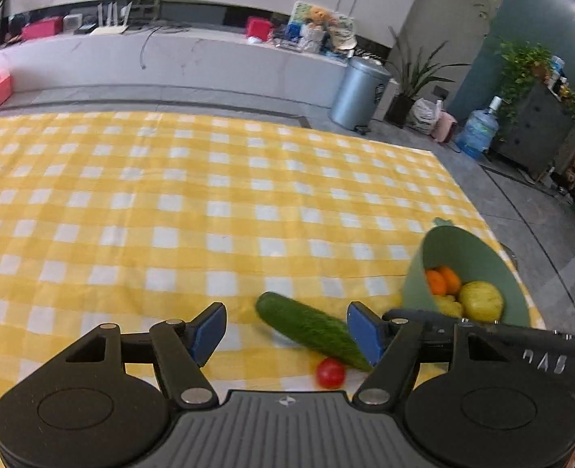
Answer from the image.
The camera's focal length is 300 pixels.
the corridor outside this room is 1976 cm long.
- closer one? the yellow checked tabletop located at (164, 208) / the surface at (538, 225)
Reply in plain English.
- The yellow checked tabletop located at (164, 208) is in front.
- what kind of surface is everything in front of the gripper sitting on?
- a yellow and white checked tablecloth
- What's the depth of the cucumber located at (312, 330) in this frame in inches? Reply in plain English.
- I'd estimate 10.2 in.
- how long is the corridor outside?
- 1976 cm
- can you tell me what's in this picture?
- a black gripper reaches over a yellow checked table with a cucumber, a small red round item and a green bowl of produce, with a bin and plants in the background.
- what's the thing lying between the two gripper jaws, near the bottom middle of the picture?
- it's a dark green cucumber.
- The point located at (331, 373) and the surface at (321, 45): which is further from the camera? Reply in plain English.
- The surface at (321, 45) lies farther out.
